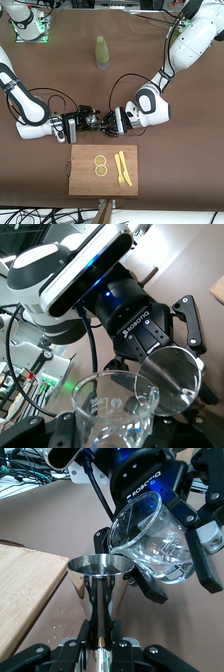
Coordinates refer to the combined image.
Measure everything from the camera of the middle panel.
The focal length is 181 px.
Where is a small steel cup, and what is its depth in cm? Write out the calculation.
Location: (167, 380)
Edge pixels: (161, 347), (186, 408)
Span in pixels = √((186 − 161)² + (408 − 347)²) = 66 px
Actual span ≈ 5.0 cm
Distance = focal length × actual span / span in pixels = 181 × 5.0 / 66 = 13.7 cm
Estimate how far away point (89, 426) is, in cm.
10.0
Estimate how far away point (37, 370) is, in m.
0.822
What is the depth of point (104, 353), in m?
0.598
